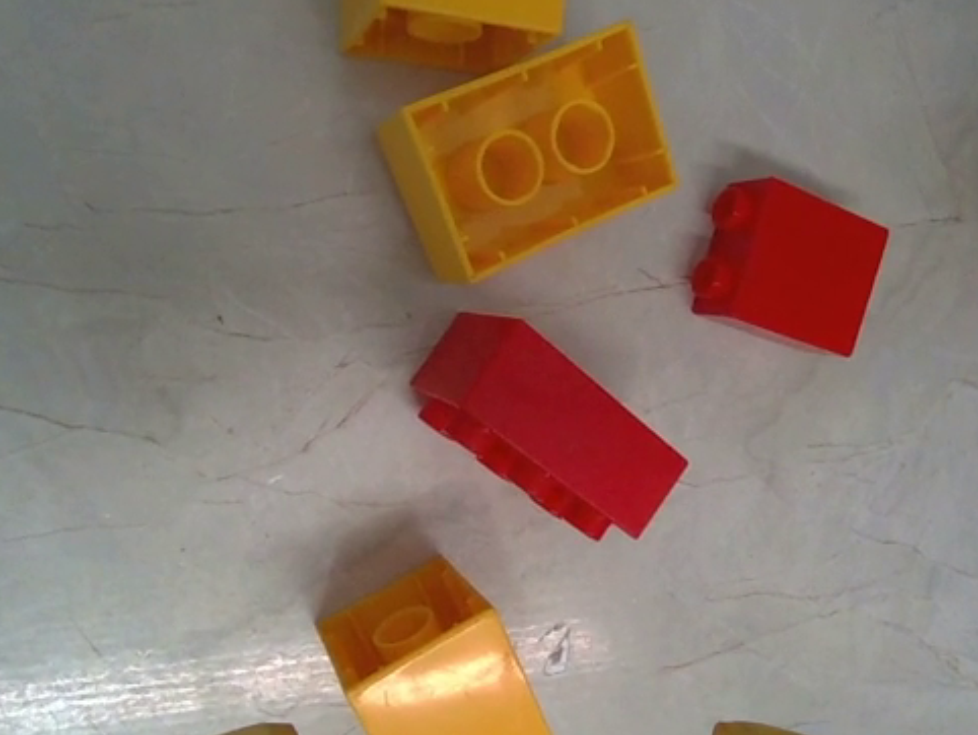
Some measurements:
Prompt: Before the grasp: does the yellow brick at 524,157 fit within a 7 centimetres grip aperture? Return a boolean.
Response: True

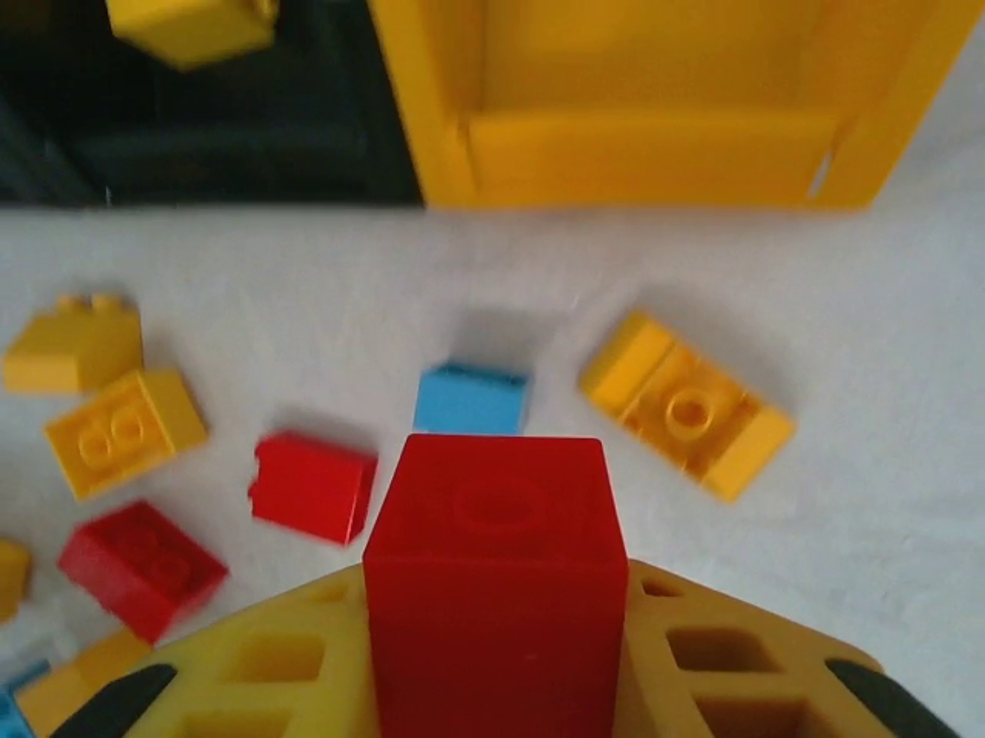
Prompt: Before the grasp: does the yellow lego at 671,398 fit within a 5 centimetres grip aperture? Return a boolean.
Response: True

